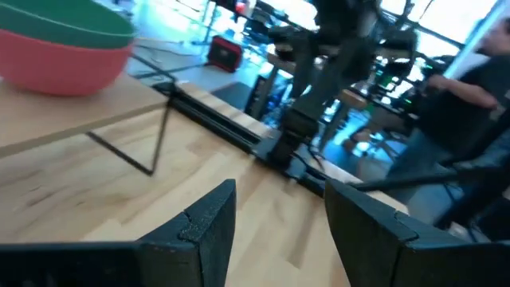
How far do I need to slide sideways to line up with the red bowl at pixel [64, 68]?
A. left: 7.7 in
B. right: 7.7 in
A
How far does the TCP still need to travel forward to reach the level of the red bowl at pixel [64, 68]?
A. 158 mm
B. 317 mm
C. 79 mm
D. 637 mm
A
